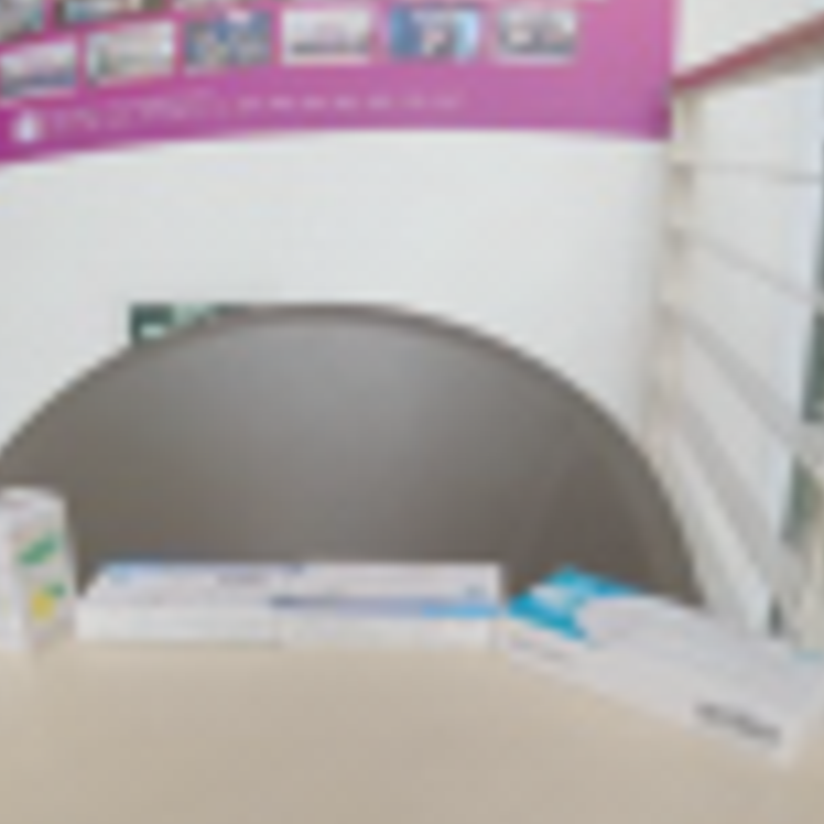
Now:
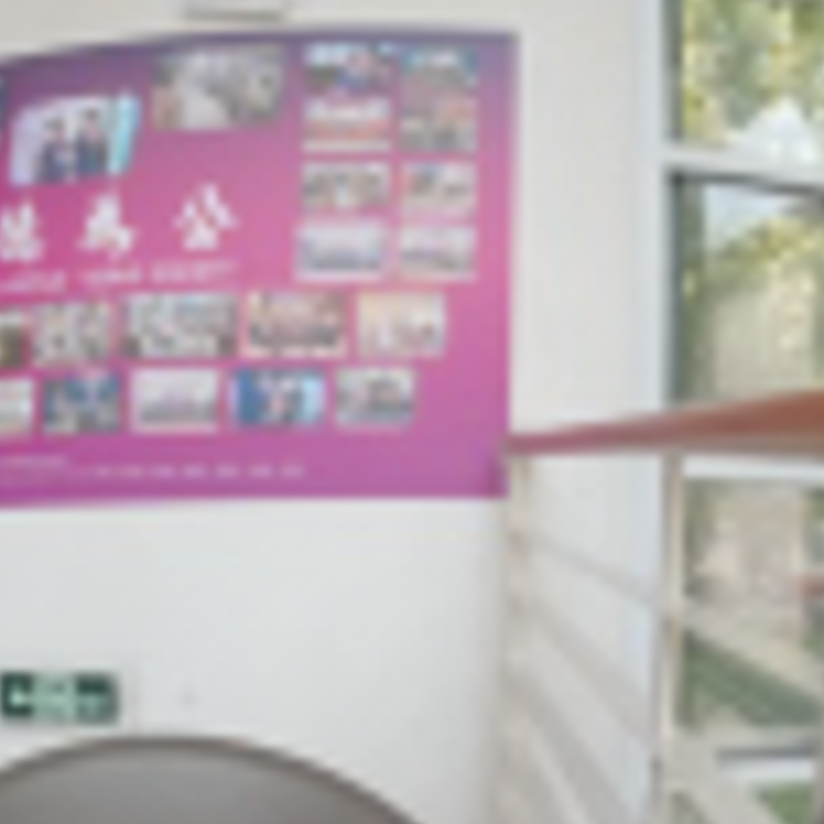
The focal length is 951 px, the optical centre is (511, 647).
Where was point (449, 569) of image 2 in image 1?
[608, 206]
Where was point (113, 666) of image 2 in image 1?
[255, 295]
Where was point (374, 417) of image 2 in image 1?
[534, 52]
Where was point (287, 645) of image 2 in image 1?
[435, 274]
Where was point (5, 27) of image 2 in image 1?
out of view
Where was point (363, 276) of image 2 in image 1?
out of view
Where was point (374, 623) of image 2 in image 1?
[526, 255]
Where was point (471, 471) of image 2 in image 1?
[634, 110]
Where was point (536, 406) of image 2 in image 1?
[703, 48]
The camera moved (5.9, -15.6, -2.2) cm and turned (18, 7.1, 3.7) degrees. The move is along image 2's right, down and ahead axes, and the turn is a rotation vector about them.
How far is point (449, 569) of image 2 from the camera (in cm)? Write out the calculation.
Same point in image 1: (608, 206)
Lens distortion: too large to triangulate
Depth by eye ≈ 224.8 cm
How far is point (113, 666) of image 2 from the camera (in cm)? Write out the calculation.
Same point in image 1: (255, 295)
Lens distortion: too large to triangulate
Depth by eye ≈ 218.2 cm
